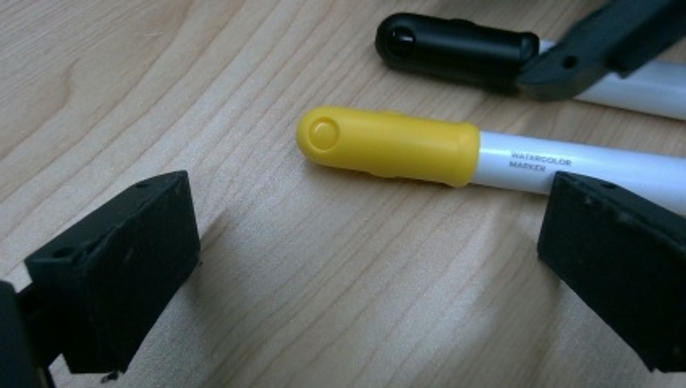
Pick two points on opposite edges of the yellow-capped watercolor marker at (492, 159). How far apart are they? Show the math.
Physical size ≈ 1.4 cm
Endpoints: (489, 184), (496, 133)
Size in pixels = √((496 - 489)² + (184 - 133)²) = 51 px
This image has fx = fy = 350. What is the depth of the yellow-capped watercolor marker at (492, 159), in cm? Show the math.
Distance = focal length × physical size / size in pixels = 350 × 1.4 / 51 = 9.6 cm
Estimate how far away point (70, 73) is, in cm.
11.6
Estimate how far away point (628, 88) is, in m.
0.103
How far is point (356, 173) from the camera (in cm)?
10.2
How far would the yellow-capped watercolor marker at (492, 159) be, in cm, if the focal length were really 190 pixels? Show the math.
Distance = focal length × physical size / size in pixels = 190 × 1.4 / 51 = 5.2 cm
